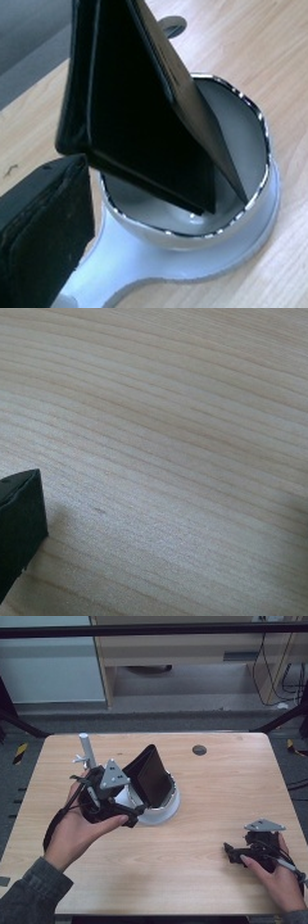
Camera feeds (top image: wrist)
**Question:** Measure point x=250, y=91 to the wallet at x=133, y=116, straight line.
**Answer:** I'd say 24.2cm.

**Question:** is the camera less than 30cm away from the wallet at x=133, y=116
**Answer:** yes

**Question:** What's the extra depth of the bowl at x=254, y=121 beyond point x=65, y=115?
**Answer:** It's 12.2cm farther away.

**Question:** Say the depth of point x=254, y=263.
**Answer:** Roughly 28.2cm.

